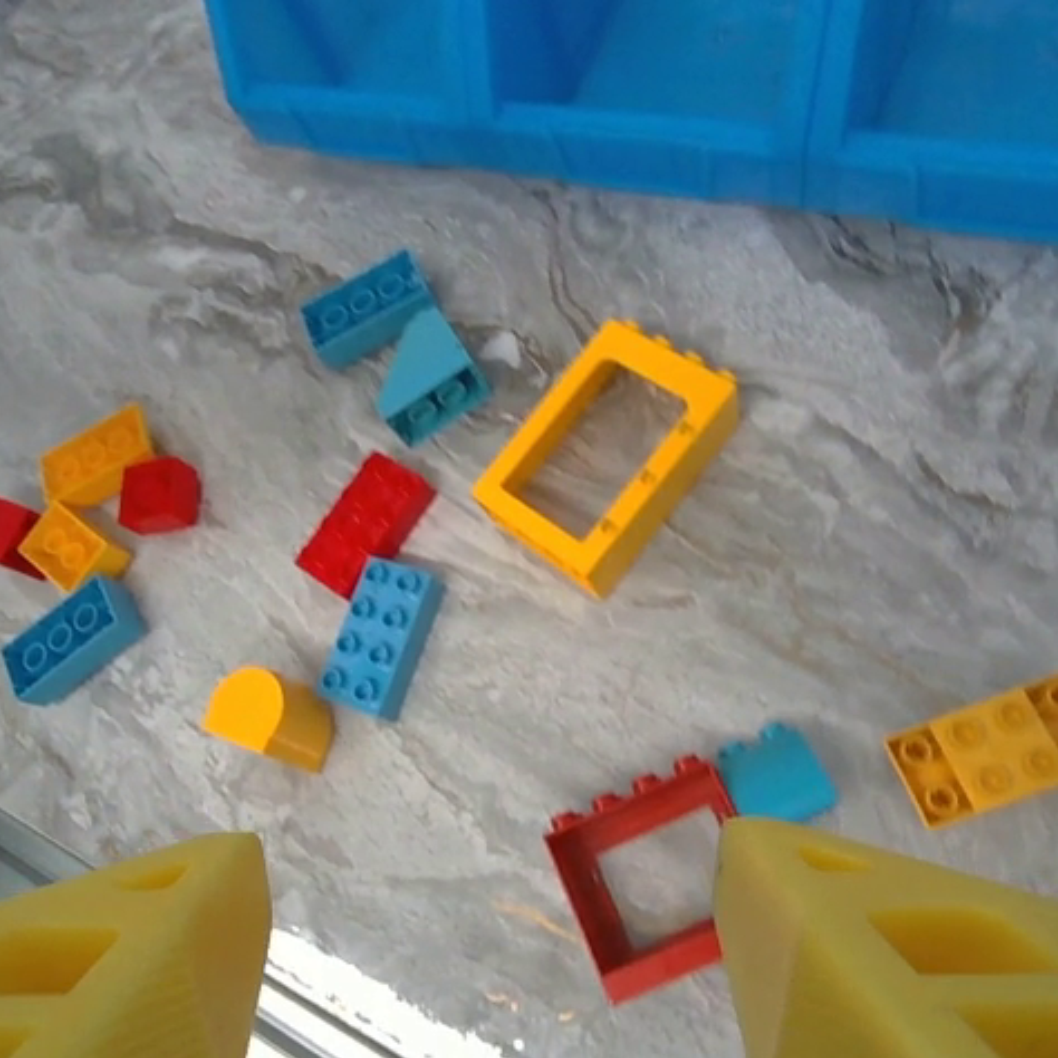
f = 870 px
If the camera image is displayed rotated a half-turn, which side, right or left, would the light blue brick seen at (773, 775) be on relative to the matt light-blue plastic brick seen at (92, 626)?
Left.
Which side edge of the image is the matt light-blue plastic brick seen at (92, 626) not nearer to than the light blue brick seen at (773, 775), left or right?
Right.
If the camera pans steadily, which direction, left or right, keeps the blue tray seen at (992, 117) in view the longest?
Right.
